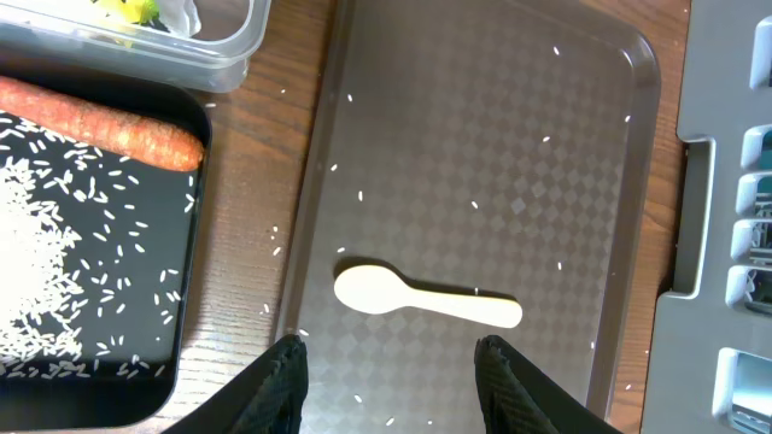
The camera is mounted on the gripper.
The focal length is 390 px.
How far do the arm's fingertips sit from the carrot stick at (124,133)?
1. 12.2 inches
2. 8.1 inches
2. 8.1 inches
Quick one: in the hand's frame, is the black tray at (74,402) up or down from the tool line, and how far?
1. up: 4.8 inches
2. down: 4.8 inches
2. down: 4.8 inches
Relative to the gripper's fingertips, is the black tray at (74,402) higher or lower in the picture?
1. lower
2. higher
1. lower
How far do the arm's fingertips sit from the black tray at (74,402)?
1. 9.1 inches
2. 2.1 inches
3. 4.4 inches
1. 9.1 inches
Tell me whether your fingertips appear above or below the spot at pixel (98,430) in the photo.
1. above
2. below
1. above
